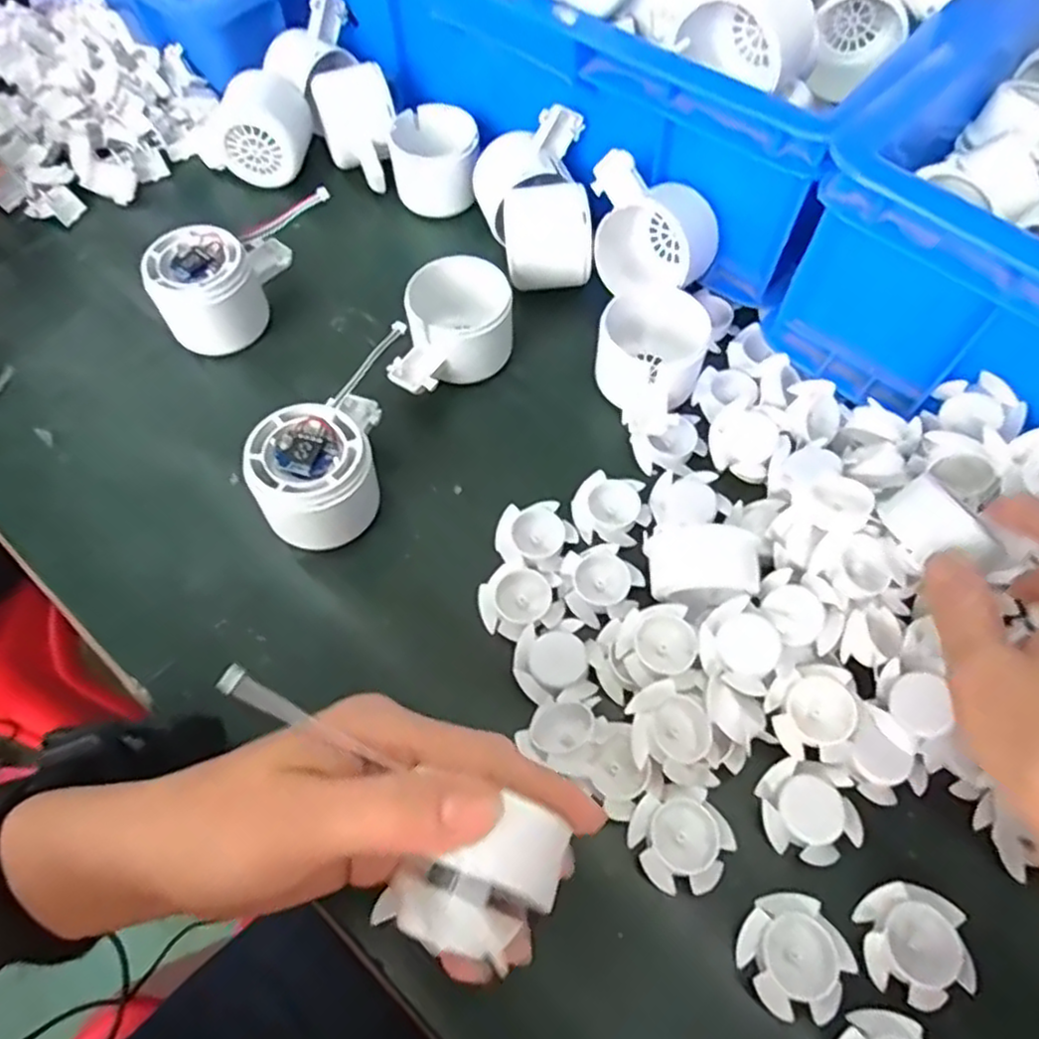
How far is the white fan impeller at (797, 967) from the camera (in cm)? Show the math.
Endpoints: (793, 892), (793, 1021)
True size ≈ 5.0 cm
Size in pixels = 1021 − 892 = 129 px
Focal length ≈ 690 px
Distance = focal length × true size ÷ size in pixels = 690 × 5.0 ÷ 129 = 26.7 cm
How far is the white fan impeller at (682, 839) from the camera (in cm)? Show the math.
Endpoints: (627, 842), (736, 842)
True size ≈ 4.5 cm
Size in pixels = 736 − 627 = 109 px
Distance = focal length × true size ÷ size in pixels = 690 × 4.5 ÷ 109 = 28.5 cm
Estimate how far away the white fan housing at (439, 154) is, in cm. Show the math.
Endpoints: (436, 103), (436, 219)
True size ≈ 7.9 cm
Size in pixels = 219 − 103 = 116 px
Distance = focal length × true size ÷ size in pixels = 690 × 7.9 ÷ 116 = 47.0 cm
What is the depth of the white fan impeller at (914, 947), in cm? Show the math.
Endpoints: (915, 884), (915, 1009)
True size ≈ 4.9 cm
Size in pixels = 1009 − 884 = 125 px
Distance = focal length × true size ÷ size in pixels = 690 × 4.9 ÷ 125 = 27.0 cm
